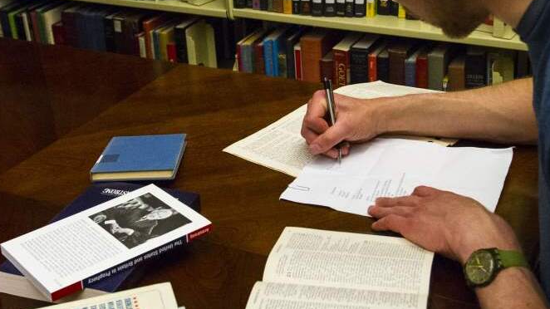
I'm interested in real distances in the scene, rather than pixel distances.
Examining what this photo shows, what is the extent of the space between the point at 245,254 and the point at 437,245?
0.85 ft

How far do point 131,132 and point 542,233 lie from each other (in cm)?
78

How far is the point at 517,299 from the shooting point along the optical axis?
0.93 meters

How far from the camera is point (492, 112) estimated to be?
4.39 ft

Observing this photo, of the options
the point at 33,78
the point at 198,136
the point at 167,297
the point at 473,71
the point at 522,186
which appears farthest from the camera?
the point at 473,71

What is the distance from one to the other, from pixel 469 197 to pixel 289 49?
5.73 ft

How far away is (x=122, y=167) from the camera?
1299mm

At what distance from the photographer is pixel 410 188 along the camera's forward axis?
1214 millimetres

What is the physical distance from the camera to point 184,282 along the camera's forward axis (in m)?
1.06

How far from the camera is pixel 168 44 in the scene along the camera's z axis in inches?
121

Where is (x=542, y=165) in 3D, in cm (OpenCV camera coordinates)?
(28, 1, 83)

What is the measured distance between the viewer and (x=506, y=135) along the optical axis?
4.38ft

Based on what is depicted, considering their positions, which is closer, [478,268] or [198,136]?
[478,268]

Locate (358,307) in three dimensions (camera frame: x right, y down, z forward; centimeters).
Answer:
(10, 18, 94)

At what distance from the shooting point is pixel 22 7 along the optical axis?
339cm

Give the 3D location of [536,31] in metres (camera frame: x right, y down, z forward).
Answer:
(0.28, -0.13, 0.84)

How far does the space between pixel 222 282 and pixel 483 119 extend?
56cm

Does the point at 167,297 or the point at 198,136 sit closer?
the point at 167,297

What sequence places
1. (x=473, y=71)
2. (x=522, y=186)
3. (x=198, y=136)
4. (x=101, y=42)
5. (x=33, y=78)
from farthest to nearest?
(x=101, y=42) > (x=473, y=71) > (x=33, y=78) > (x=198, y=136) > (x=522, y=186)

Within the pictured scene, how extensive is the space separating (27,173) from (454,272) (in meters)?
0.74

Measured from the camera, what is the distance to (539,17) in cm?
82

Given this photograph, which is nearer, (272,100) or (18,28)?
(272,100)

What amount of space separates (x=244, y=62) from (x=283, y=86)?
1.35 metres
